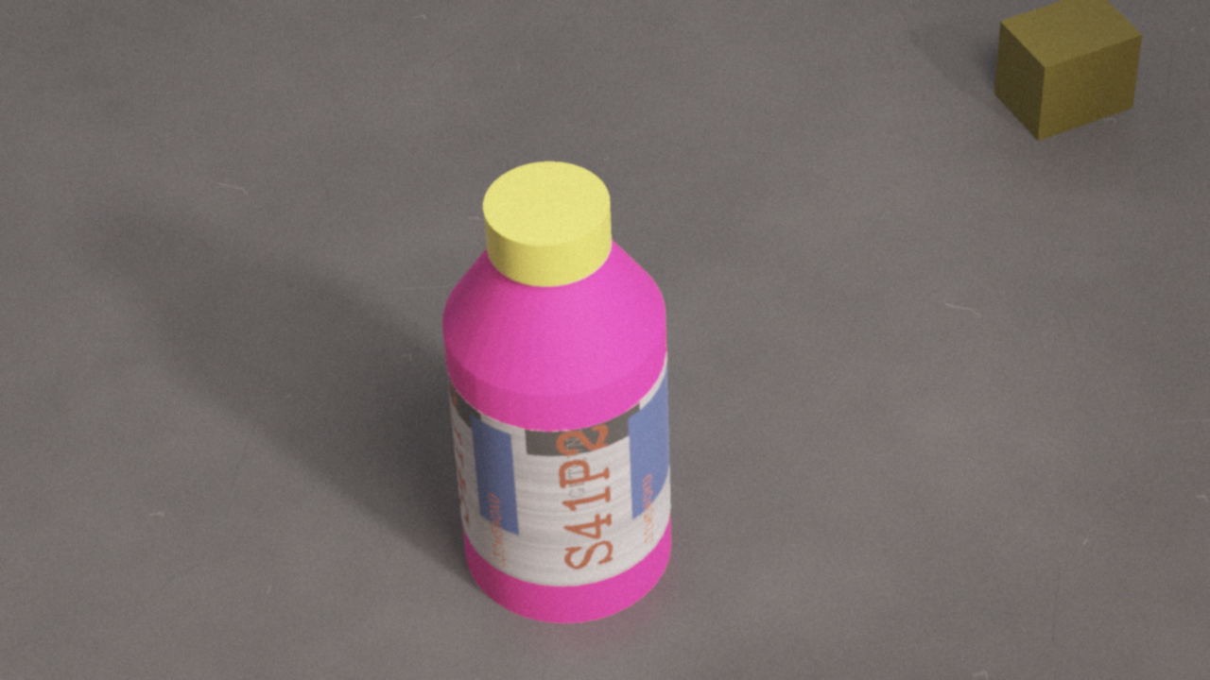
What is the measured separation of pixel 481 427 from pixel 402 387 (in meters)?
0.110

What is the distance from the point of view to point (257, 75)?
34.90 inches

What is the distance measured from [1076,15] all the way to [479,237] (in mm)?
197

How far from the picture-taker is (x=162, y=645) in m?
0.718

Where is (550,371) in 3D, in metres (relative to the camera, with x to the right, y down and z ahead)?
(-0.013, 0.008, 0.658)

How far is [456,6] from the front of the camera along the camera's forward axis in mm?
909

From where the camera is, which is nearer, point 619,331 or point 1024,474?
point 619,331

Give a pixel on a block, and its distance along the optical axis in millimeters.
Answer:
[1066,65], 834 millimeters

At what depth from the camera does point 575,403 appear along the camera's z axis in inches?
26.07

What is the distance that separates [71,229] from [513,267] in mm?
233

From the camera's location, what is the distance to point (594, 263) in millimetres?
653

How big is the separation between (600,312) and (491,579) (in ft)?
0.317

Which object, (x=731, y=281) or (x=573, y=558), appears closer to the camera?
(x=573, y=558)

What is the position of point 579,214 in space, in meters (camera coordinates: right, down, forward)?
(-0.006, -0.030, 0.650)

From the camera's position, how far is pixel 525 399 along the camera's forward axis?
0.661 m

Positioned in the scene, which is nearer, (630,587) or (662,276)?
(630,587)

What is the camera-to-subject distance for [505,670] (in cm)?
70.8

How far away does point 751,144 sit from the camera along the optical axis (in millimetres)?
854
